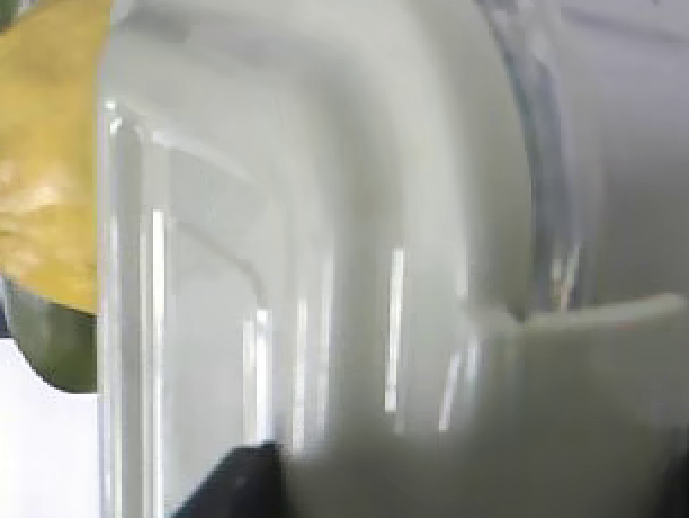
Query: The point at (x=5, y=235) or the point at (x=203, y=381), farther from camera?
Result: The point at (x=5, y=235).
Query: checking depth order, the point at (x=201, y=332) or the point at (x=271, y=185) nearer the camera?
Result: The point at (x=271, y=185).
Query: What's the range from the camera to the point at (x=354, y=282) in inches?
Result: Roughly 4 inches.
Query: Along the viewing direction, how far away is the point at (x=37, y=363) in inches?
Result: Roughly 13 inches.
